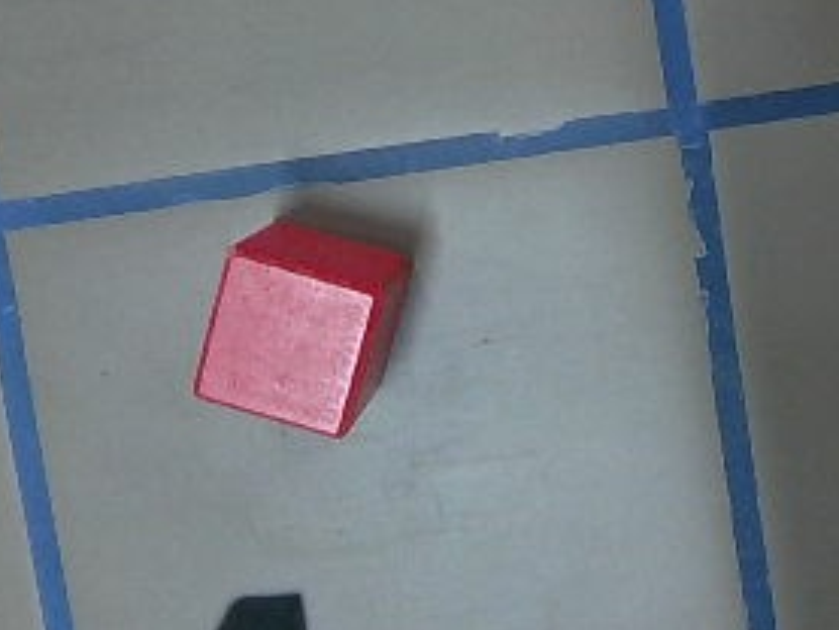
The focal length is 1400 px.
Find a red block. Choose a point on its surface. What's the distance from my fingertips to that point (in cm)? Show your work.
Where the fingertips would meet: at (725, 618), depth ≈ 16.0 cm
Red block: at (310, 298), depth ≈ 41.8 cm
Ahead = object depth - fingertip depth = 41.8 - 16.0 = 25.8 cm
Right of the fingertips ≈ -10.4 cm
Down from the fingertips ≈ -0.3 cm
Distance = sqrt(ahead^2 + right^2 + down^2) = sqrt(25.8^2 + (-10.4)^2 + (-0.3)^2) = 27.8 cm
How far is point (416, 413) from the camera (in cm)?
47.1
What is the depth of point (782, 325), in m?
0.464
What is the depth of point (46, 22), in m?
0.462
